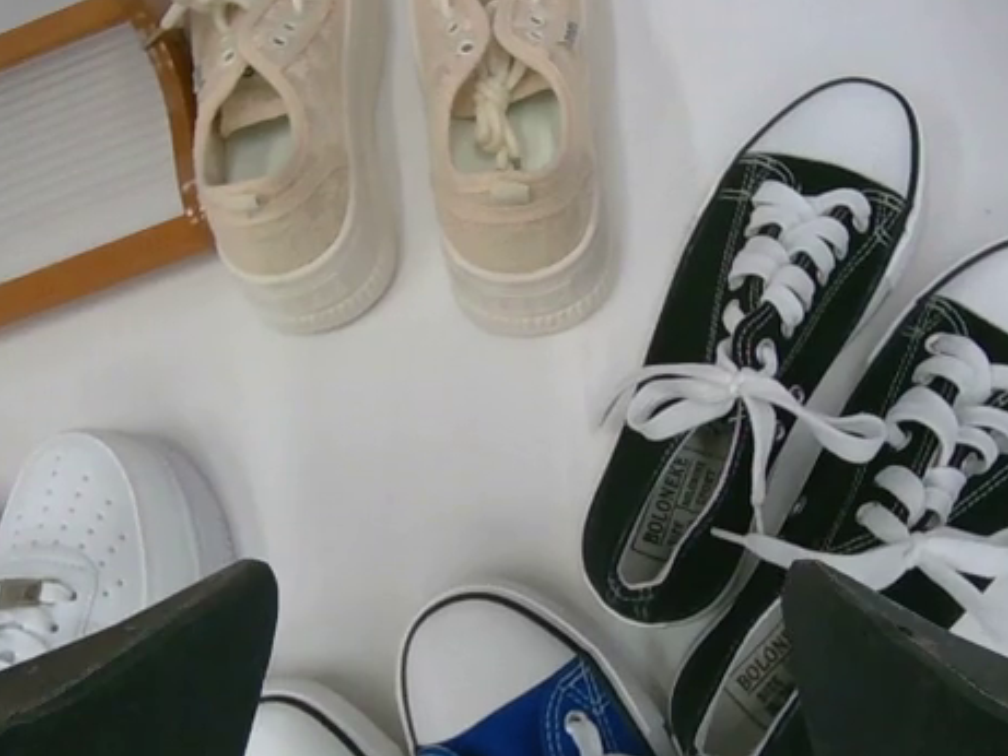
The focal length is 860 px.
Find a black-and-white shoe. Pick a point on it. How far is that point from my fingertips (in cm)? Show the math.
Where the fingertips would meet: at (527, 575), depth ~ 14.9 cm
Black-and-white shoe: at (989, 385), depth ~ 30.6 cm
Forward = object depth - fingertip depth = 30.6 - 14.9 = 15.7 cm
Right of the fingertips ~ 16.2 cm
Down from the fingertips ~ -4.7 cm
Total distance = sqrt(forward**2 + right**2 + down**2) = sqrt(15.7**2 + 16.2**2 + (-4.7)**2) = 23.0 cm
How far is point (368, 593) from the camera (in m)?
0.382
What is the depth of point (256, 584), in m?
0.137
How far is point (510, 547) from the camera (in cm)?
37.6
